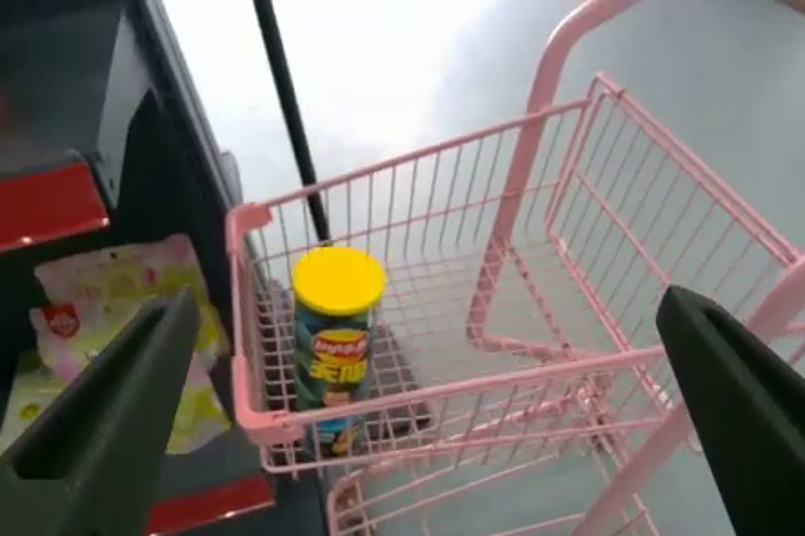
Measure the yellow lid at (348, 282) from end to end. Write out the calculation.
Actual span ≈ 6.6 cm
Endpoints: (295, 276), (384, 286)
Span in pixels = √((384 - 295)² + (286 - 276)²) = 90 px
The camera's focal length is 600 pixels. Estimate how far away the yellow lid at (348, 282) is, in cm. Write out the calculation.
Distance from the camera = focal length · actual span / span in pixels = 600 · 6.6 / 90 = 44.0 cm
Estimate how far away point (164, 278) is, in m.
0.685
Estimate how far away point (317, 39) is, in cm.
244.0
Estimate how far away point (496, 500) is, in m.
1.139
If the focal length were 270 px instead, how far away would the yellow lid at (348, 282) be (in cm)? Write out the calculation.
Distance from the camera = focal length · actual span / span in pixels = 270 · 6.6 / 90 = 19.8 cm
